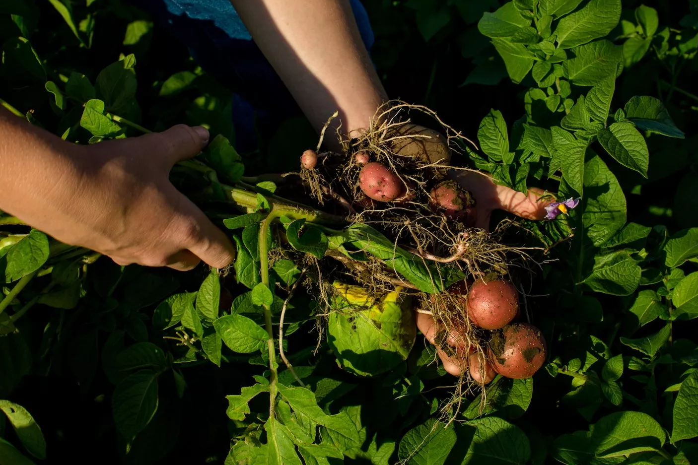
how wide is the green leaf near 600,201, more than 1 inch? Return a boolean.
True

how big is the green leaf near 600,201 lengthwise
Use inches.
Probably 3.0 inches.

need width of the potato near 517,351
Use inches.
Best guess: 1.8 inches.

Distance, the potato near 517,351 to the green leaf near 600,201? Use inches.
I get 5.5 inches.

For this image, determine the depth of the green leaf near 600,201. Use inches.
Maybe 25.3 inches.

